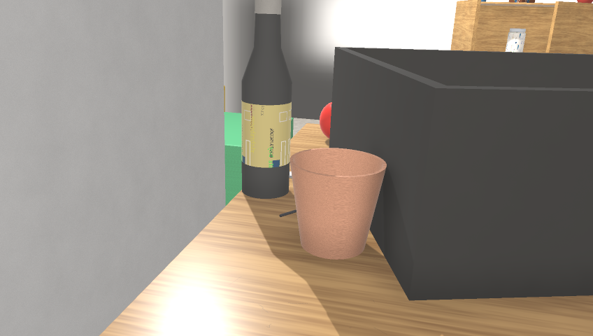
### How far into the scene is point (5, 115), counting from the camera, in m?
That's 0.457 m.

### Which object lies further away from the lens, the bottle at (266, 109) or the cup at (336, 199)?
I think the bottle.

### How much greater is the camera distance to point (185, 100) than to point (582, 266), in m?
0.452 m.

### Along the viewing direction, how far away is point (587, 198), in m?
The camera is 0.364 m from point (587, 198).

### In this picture, how far from the camera is point (562, 230), in m?
0.371 m from the camera.

